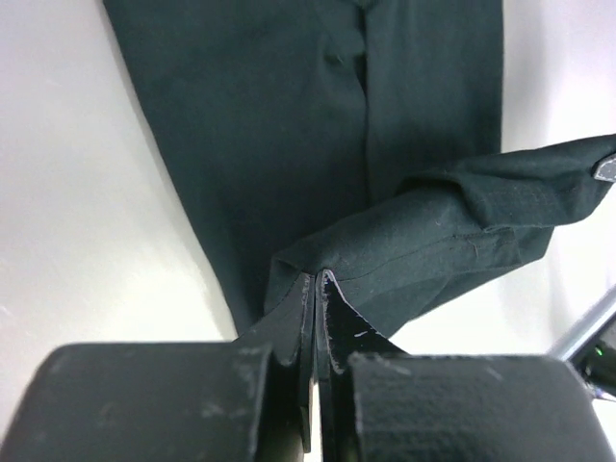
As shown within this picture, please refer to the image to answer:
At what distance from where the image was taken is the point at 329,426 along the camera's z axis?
0.06 m

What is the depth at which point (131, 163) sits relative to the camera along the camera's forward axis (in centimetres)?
18.8

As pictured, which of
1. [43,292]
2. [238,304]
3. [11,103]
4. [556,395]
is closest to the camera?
[556,395]

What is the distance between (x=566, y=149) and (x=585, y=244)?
11.57 inches

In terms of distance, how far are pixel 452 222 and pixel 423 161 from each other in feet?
0.31

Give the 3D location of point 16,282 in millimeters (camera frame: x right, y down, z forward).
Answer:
(-141, 24, 177)

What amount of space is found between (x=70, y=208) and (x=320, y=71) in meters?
0.15

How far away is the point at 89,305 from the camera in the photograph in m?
0.20

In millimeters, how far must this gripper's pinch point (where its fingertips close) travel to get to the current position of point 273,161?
97

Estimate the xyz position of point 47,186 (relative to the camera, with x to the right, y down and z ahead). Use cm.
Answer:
(-12.4, -2.1, 17.4)

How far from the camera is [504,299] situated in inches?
15.49

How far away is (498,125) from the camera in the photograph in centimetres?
30.7

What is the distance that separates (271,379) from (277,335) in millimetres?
44

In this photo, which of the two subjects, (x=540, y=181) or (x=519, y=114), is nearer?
(x=540, y=181)

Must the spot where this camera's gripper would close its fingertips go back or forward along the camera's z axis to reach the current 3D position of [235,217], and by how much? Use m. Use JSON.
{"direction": "forward", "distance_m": 0.070}

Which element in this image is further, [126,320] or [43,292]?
[126,320]

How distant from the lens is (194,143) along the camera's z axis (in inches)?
7.63

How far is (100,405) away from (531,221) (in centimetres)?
22.9

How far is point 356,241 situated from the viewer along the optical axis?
16.2 centimetres

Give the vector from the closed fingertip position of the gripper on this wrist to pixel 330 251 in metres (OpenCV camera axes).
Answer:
(0.006, -0.011, 0.005)

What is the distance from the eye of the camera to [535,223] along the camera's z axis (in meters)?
0.21

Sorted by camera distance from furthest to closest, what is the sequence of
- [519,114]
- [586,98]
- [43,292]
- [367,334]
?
[586,98], [519,114], [43,292], [367,334]

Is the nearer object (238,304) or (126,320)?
(126,320)

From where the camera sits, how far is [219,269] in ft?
0.73

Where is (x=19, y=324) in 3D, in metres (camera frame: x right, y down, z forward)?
(-0.144, 0.046, 0.183)

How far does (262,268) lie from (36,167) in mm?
128

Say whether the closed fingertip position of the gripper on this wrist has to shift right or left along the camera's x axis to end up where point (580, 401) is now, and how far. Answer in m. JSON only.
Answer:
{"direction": "right", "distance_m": 0.022}
